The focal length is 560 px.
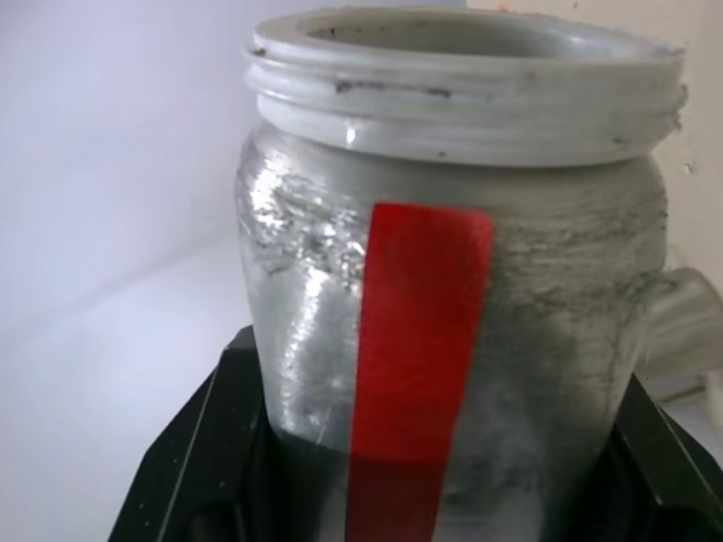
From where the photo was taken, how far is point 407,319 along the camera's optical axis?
5.3 centimetres

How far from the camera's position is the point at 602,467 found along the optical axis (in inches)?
2.48

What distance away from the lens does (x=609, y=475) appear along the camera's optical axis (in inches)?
2.43

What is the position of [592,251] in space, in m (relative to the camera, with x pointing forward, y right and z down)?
(0.053, 0.022, -0.002)

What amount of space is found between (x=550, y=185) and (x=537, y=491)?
33 mm

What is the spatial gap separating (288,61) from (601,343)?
0.136ft

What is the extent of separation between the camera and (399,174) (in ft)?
0.17

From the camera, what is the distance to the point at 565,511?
6.6 centimetres

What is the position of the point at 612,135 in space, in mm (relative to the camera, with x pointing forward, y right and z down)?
(53, 24, -13)

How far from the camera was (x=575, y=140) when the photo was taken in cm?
5.2

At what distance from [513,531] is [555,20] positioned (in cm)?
6.1

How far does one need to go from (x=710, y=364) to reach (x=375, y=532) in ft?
0.98

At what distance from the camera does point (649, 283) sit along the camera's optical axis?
0.189 ft

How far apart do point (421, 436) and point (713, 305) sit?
28.9cm

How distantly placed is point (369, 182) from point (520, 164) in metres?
0.01

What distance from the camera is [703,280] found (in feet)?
0.96

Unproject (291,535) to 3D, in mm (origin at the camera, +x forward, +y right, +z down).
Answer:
(70, -9, 34)

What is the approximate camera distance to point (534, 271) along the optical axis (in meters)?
0.05
